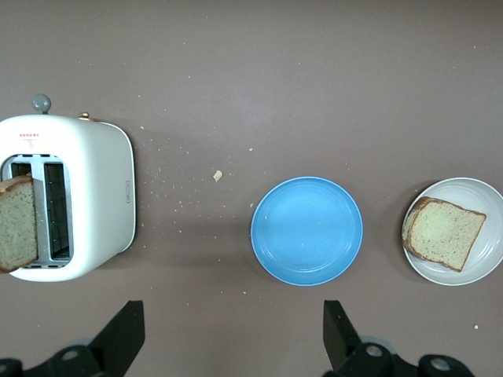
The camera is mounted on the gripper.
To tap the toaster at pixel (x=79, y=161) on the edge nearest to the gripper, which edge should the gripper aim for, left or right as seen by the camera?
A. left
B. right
B
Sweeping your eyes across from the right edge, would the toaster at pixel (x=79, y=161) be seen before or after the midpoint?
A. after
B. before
A
